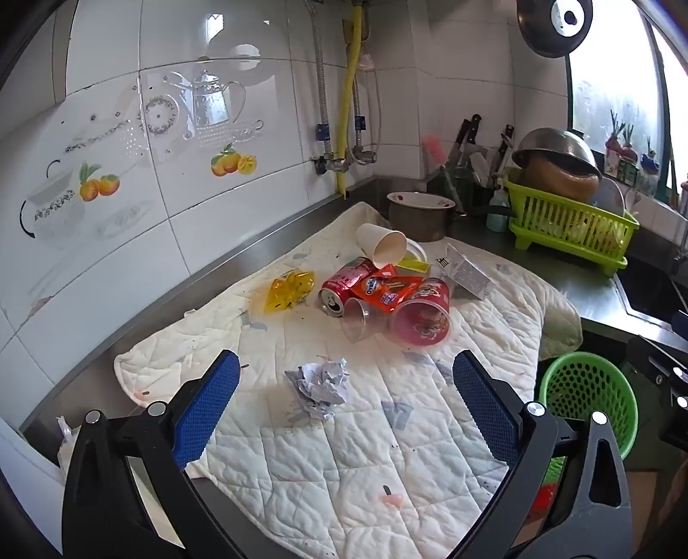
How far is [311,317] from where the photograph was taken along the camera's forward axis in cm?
45.9

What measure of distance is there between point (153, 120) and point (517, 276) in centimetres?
73.6

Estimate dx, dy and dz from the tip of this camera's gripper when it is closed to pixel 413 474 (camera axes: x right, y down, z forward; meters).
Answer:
(0.073, 0.180, 0.096)

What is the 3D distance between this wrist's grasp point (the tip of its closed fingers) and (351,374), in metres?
0.245

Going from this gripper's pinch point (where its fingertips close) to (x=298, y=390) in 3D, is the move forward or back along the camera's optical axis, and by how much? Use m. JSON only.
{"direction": "forward", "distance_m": 0.176}

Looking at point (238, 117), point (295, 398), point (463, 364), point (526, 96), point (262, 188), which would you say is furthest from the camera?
point (526, 96)

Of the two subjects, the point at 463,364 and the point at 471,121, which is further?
the point at 471,121

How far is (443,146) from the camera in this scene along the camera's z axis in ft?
2.770

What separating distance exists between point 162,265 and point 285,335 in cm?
23.5

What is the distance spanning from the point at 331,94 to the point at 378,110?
0.646 feet

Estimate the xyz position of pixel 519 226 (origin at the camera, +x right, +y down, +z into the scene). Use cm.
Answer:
(45.2, -13.5, 57.7)

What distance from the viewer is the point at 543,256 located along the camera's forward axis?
0.572 m

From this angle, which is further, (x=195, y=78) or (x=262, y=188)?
(x=262, y=188)

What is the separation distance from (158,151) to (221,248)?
212 mm

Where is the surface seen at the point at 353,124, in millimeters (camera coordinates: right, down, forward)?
(19, -409, 620)

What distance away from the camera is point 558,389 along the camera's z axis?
0.413 m

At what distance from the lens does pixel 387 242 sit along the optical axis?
0.457m

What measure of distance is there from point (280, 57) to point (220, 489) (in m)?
0.728

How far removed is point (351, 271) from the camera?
45.1 centimetres

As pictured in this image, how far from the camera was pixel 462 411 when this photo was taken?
283 mm

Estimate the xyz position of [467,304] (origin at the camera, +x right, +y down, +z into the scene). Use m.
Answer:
(0.219, 0.048, 0.443)

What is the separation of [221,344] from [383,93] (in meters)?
0.769

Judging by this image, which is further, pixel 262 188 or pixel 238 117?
pixel 262 188

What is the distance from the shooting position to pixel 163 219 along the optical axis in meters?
0.328

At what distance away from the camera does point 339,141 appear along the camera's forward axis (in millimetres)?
609

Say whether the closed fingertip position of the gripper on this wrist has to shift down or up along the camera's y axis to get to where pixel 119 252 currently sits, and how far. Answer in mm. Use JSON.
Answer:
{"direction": "up", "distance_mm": 71}

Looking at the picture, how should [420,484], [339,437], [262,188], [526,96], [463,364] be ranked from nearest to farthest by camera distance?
[463,364]
[420,484]
[339,437]
[262,188]
[526,96]
